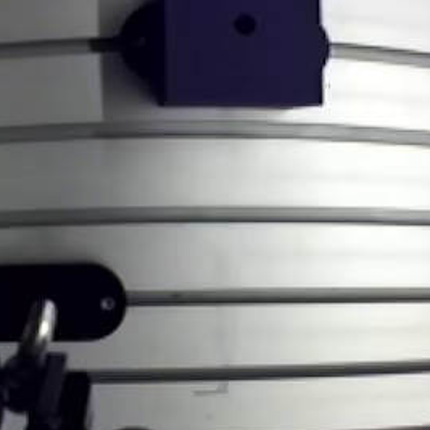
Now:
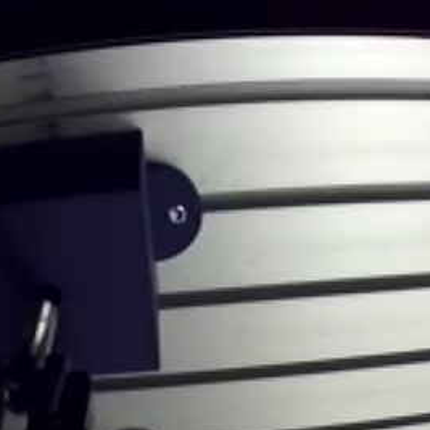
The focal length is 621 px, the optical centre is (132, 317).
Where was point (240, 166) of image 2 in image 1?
[354, 24]
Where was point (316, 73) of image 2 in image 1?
out of view
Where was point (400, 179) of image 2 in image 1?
out of view
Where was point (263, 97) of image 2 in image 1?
out of view
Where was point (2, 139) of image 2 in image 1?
out of view
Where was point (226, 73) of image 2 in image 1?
out of view
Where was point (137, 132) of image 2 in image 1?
out of view
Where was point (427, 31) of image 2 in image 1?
out of view
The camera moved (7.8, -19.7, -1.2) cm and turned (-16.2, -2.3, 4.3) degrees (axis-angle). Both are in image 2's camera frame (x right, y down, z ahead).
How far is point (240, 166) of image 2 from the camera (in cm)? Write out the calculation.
In image 1: (354, 24)
Lens distortion: too large to triangulate
Depth by eye ≈ 26.1 cm
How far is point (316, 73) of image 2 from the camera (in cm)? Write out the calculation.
In image 1: out of view, so can't triangulate
Depth by eye ≈ 23.7 cm
